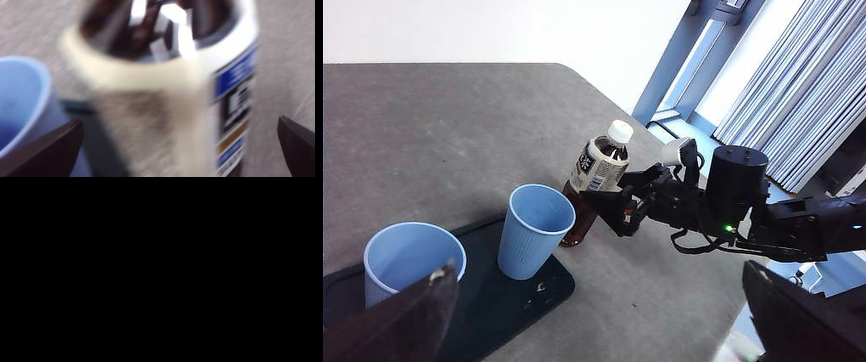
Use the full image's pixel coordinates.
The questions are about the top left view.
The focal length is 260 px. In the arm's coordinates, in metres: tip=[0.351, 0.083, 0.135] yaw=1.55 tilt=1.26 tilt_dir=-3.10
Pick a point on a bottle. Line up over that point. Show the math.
Bottle: at (170, 80)
Going straight down, the gripper lands at: (182, 125)
Gap right in the image ~ 0.007 m (measured parallel to the ground, though from here the point appears left of the landing spot)
Gap up in the image ~ -0.029 m (measured parallel to the ground, though from here the point appears above the landing spot)
Image right, in the arm's axes = (cos(yaw), sin(yaw)) = (cos(1.55), sin(1.55)) = (0.021, 1.000)
Image up, in the arm's axes = (-sin(yaw), cos(yaw)) = (-1.000, 0.021)
Move = gap right * image right + gap up * image up = 0.007 * (0.021, 1.000) + (-0.029) * (-1.000, 0.021) = (0.029, 0.006) m
Target = tip + move = (0.351, 0.083) + (0.029, 0.006) = (0.380, 0.089) m
Distance to move = sqrt(0.029**2 + 0.006**2) = 0.030 m
Already lined up (within 0.02 m)? 0.030 >= 0.02, so no
